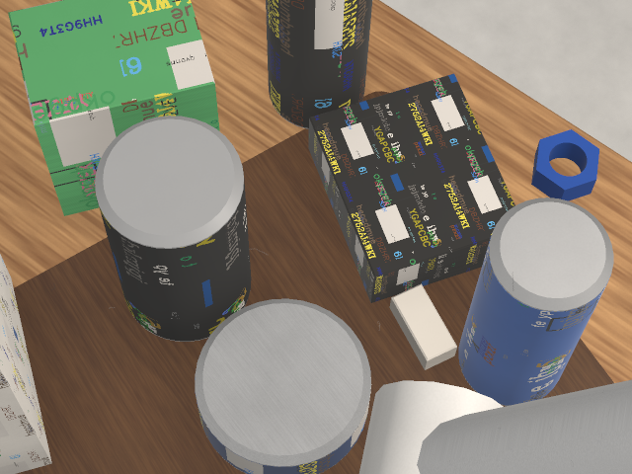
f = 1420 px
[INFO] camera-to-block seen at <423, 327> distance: 715 millimetres
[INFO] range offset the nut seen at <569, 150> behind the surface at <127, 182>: 139 millimetres
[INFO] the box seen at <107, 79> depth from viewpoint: 677 millimetres
